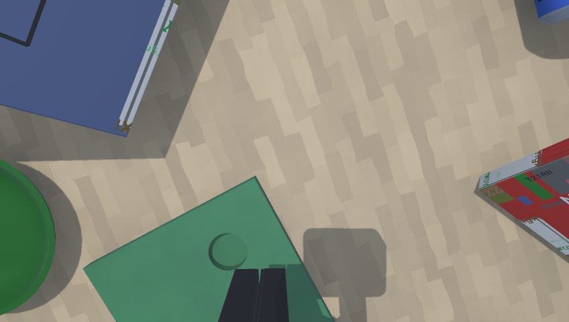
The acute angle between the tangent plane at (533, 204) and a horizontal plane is 52 deg.
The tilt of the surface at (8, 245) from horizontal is 0 deg.
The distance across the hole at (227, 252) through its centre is 2.1 centimeters.
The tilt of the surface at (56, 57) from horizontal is 48 deg.
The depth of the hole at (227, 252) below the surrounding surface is 0.6 centimeters.
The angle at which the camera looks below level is 84 deg.
